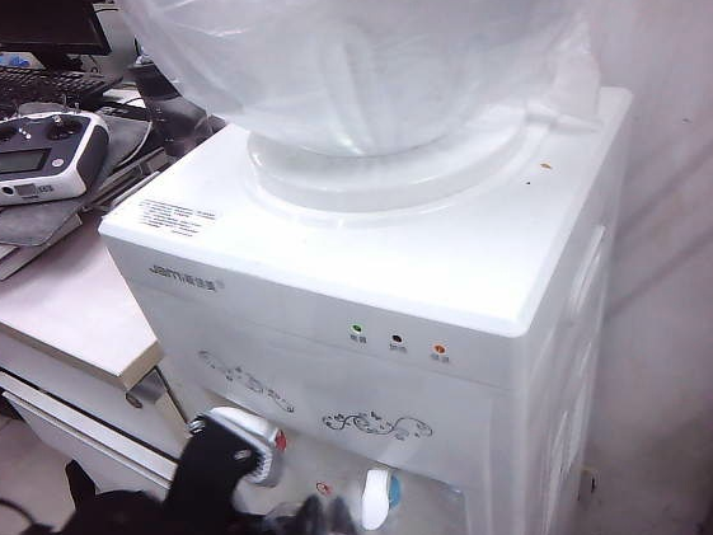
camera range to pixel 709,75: 42.6 centimeters
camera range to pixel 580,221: 33.3 centimeters
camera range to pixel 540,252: 29.8 centimeters
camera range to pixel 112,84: 103.0 centimeters
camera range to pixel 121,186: 81.2 centimeters
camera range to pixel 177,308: 40.5 centimeters
